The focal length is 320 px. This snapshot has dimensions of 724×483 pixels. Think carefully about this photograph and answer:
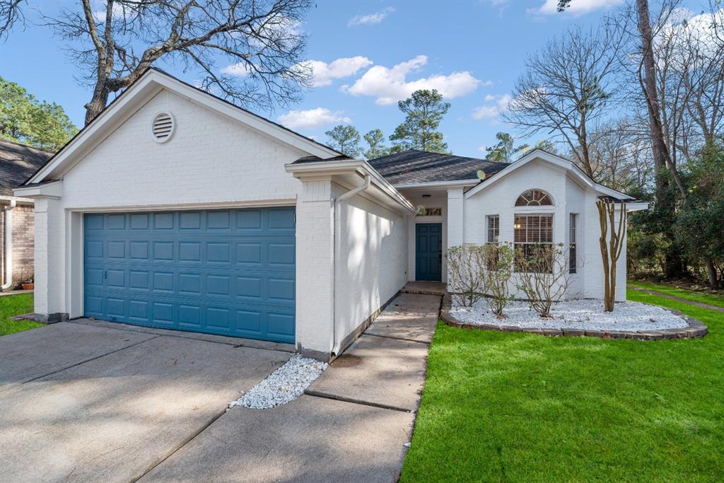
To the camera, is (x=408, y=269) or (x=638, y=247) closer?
(x=408, y=269)

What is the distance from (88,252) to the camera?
6.84m

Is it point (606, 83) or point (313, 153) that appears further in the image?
point (606, 83)

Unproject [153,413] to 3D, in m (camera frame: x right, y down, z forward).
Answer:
(-2.19, 1.81, 3.35)

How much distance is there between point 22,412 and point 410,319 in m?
6.00

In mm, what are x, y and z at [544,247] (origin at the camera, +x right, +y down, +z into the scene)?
(4732, 165, 8273)

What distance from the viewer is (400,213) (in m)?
10.3

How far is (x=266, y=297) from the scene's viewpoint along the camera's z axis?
5.39 metres

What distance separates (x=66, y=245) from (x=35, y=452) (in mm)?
5441

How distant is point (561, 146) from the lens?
1945 centimetres

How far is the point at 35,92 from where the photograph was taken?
25797 mm

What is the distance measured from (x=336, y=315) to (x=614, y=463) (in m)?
3.34

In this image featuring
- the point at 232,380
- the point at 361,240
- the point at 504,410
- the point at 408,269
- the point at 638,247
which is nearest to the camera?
the point at 504,410

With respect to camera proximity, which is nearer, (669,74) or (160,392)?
(160,392)

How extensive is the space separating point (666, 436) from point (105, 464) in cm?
493

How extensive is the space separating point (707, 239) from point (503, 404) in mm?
12899

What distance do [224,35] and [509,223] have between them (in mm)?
15606

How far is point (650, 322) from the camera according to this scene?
653 cm

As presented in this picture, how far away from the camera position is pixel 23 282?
33.8ft

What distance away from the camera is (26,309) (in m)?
7.59

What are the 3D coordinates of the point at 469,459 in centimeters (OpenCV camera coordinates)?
(90, 181, 264)

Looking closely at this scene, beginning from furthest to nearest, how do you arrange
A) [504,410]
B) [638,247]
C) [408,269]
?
[638,247] → [408,269] → [504,410]

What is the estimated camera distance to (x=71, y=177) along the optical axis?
21.6ft
